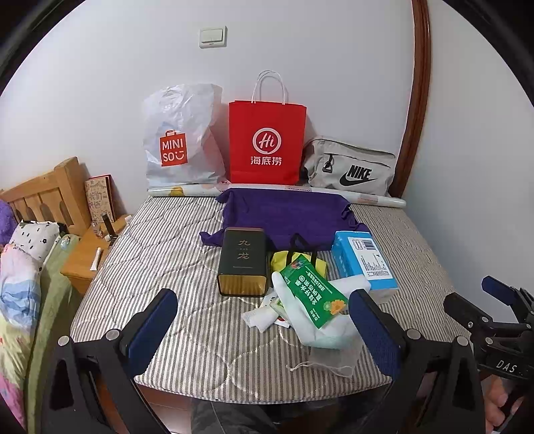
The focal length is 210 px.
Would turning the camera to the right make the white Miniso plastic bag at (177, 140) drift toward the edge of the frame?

yes

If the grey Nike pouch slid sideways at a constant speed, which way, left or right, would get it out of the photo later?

left

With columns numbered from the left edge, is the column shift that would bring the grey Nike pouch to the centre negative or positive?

negative

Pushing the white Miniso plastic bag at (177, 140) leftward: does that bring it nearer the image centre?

no

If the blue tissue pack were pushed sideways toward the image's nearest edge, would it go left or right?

right

